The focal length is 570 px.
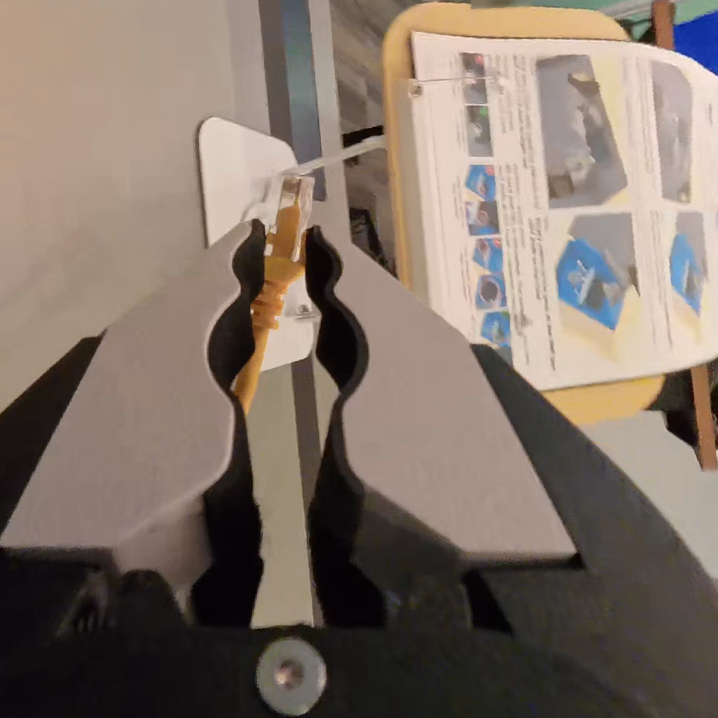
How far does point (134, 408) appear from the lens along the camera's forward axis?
3.10 inches

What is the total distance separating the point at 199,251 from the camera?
44.4 centimetres

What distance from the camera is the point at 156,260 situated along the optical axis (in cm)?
39.9

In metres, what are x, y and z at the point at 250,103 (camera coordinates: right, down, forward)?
(-0.108, -0.250, 0.515)

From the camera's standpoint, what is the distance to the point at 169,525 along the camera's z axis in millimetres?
67

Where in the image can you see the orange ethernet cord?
(281, 254)

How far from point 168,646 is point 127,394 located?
3.8cm

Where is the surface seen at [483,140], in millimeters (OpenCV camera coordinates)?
(94, -174, 444)

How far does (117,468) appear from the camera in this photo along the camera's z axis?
7.1 centimetres

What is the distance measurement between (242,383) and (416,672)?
97 millimetres

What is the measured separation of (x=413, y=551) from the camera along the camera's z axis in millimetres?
71

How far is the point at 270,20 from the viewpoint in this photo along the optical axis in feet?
1.822

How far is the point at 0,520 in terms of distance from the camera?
0.064 metres
